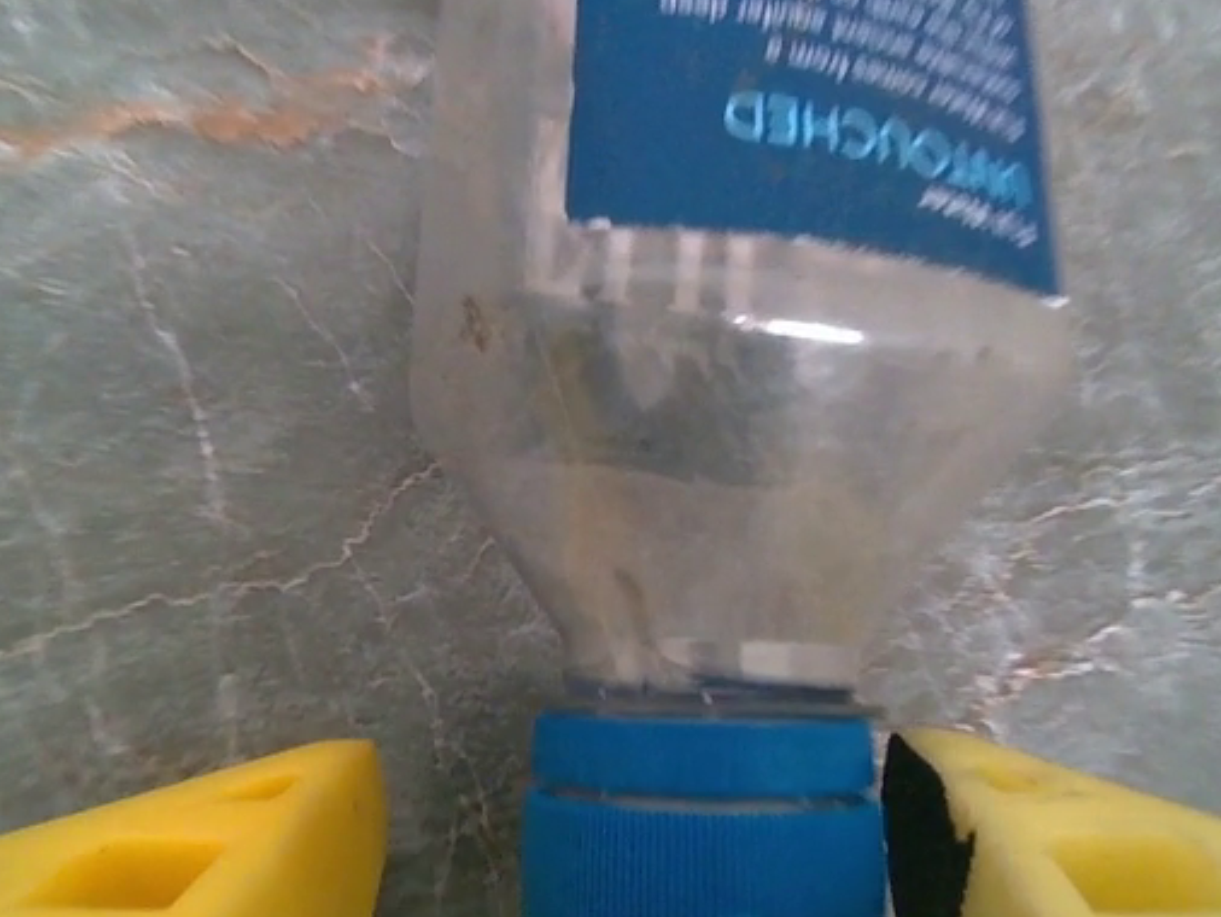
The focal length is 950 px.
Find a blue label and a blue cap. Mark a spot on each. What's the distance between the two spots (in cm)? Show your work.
Blue label: at (802, 54), depth ≈ 6.8 cm
Blue cap: at (700, 853), depth ≈ 6.8 cm
Difference in the image plane ≈ 5.8 cm
Depth difference = 6.8 − 6.8 = 0.0 cm
Total distance = √(difference in the image plane² + depth difference²) = √(5.8² + 0.0²) = 5.8 cm
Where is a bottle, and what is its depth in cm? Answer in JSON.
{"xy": [742, 334], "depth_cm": 6.5}
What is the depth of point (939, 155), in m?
0.070
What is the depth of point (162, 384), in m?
0.101
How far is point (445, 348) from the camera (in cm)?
7.3
